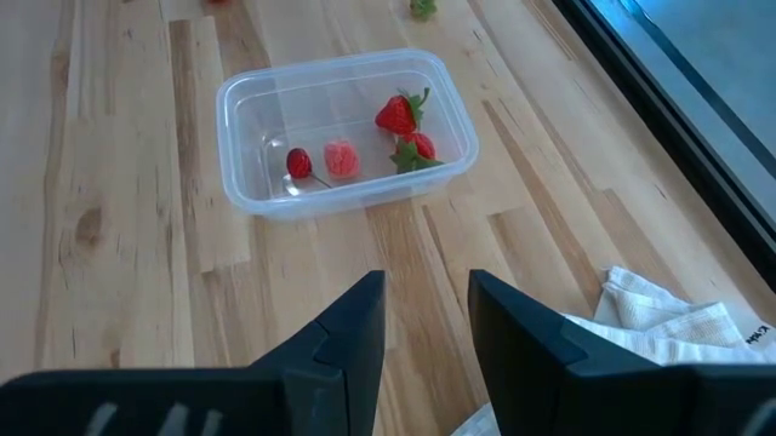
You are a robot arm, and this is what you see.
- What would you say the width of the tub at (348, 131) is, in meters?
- About 0.121 meters.
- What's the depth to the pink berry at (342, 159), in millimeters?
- About 310 millimeters.
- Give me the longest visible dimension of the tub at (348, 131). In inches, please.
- About 7.2 inches.
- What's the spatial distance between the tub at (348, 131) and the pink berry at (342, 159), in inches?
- About 1.6 inches.
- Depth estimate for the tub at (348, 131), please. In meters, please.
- About 0.339 meters.
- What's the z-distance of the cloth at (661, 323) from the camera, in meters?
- About 0.263 meters.
